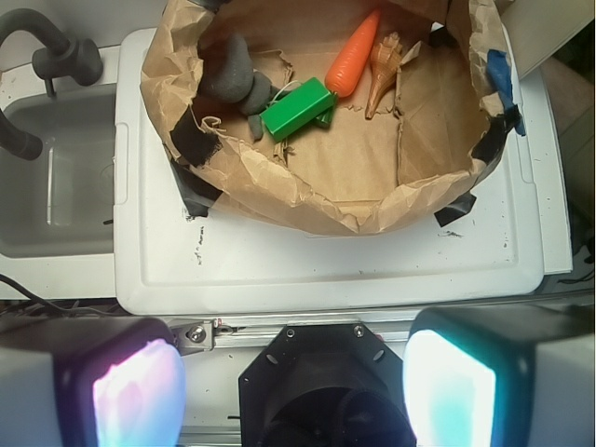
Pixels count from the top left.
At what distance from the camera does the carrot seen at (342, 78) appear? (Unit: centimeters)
approximately 26.6 cm
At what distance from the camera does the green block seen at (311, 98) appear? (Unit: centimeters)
approximately 26.0 cm
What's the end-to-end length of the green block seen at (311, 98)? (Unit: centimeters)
approximately 6.0 cm
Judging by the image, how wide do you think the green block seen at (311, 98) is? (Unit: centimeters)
approximately 3.1 cm
